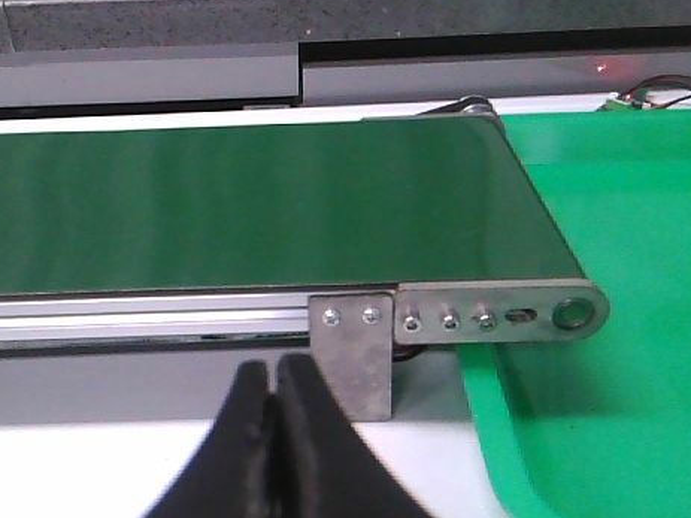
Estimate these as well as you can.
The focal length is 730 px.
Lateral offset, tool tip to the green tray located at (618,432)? Right by 5.5 inches
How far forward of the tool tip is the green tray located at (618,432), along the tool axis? 6.1 inches
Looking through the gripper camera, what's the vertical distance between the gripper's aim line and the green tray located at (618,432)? Down by 4.7 inches
